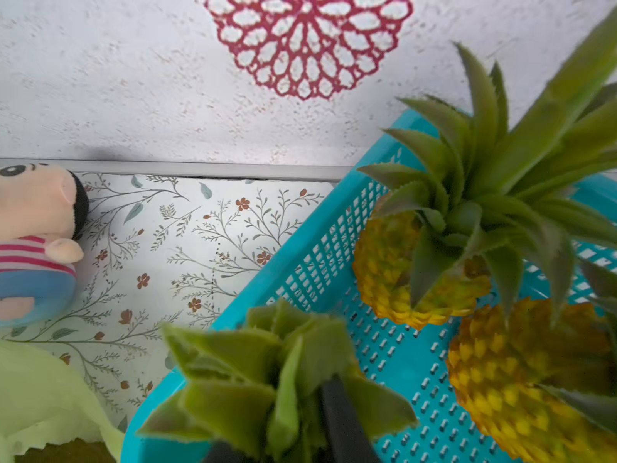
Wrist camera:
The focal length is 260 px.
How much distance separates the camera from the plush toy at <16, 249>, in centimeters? 23.9 cm
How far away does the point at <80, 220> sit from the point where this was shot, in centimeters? 30.5 cm
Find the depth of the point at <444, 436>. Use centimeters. 23.6 cm
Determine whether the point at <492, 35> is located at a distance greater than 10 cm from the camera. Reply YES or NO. YES
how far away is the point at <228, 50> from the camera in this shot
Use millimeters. 247 mm
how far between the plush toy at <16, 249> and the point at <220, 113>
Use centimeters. 25.1 cm
